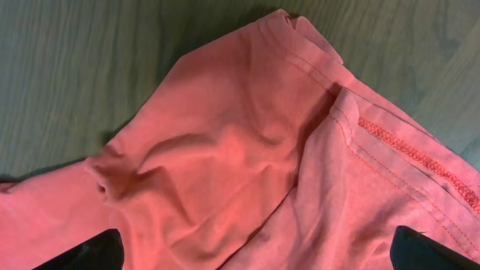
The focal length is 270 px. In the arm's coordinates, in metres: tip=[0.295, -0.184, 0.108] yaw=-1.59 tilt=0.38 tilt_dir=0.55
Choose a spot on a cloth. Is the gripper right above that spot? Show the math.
Cloth: at (260, 179)
Where the gripper would land: (287, 180)
Offset right in the picture: about -0.022 m
Offset up in the picture: about 0.000 m
Picture right, in the arm's axes = (cos(yaw), sin(yaw)) = (cos(-1.59), sin(-1.59)) = (-0.019, -1.000)
Picture up, in the arm's axes = (-sin(yaw), cos(yaw)) = (1.000, -0.019)
Move = offset right * picture right + offset up * picture up = -0.022 * (-0.019, -1.000) + 0.000 * (1.000, -0.019) = (0.000, 0.022) m
Target = tip + move = (0.295, -0.184) + (0.000, 0.022) = (0.295, -0.162) m
Distance to move = sqrt(0.000^2 + 0.022^2) = 0.022 m
Lined up (within 0.02 m)? 0.022 >= 0.02, so no
